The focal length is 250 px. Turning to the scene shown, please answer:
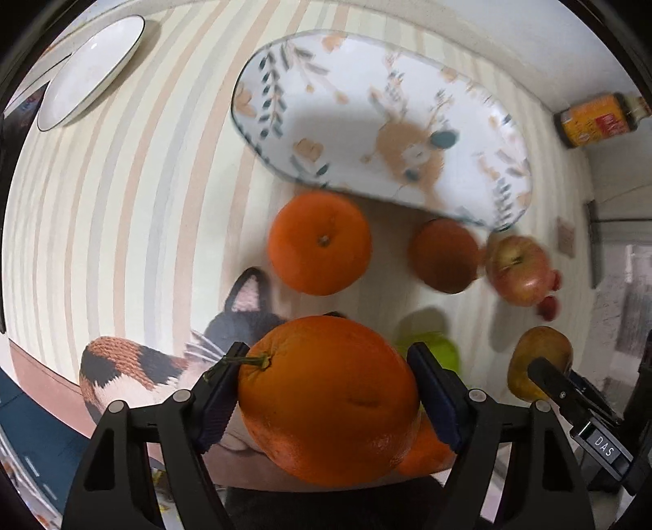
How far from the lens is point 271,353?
84 mm

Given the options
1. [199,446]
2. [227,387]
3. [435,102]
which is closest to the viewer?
[199,446]

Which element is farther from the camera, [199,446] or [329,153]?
[329,153]

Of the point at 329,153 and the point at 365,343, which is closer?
the point at 365,343

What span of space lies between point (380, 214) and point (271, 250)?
0.290 feet

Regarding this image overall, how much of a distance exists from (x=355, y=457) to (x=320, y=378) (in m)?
0.032

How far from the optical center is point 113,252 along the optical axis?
5.81 inches

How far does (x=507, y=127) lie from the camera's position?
6.79 inches

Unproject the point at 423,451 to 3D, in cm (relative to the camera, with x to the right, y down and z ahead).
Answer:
(7.7, 14.2, 15.7)

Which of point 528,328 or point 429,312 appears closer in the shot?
point 429,312

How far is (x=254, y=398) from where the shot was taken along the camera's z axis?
0.076m

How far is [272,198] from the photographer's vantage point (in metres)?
0.167

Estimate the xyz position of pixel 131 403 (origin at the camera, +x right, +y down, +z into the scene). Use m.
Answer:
(-0.184, 0.118, 0.156)

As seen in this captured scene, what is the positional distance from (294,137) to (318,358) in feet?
0.493

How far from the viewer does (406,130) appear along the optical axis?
172mm

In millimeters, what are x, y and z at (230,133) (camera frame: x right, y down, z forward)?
(-74, -109, 157)

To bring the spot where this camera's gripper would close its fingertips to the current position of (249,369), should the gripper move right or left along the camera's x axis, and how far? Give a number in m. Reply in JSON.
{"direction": "left", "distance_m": 0.028}

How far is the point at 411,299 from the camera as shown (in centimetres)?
19.0

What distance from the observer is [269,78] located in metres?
0.143

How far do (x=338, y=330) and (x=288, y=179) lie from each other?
123mm

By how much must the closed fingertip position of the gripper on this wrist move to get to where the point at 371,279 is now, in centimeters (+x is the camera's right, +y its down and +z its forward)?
(3.2, -3.3, 5.3)

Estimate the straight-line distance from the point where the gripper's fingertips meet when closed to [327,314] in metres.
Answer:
0.049

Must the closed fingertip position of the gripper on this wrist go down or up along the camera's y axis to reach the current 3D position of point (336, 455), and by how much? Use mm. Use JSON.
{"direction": "down", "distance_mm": 24}

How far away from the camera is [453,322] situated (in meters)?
0.199

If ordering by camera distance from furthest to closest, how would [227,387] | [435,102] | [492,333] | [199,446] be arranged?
[492,333] → [435,102] → [227,387] → [199,446]

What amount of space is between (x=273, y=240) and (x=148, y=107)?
0.608 feet

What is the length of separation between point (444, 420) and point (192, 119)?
24.4 cm
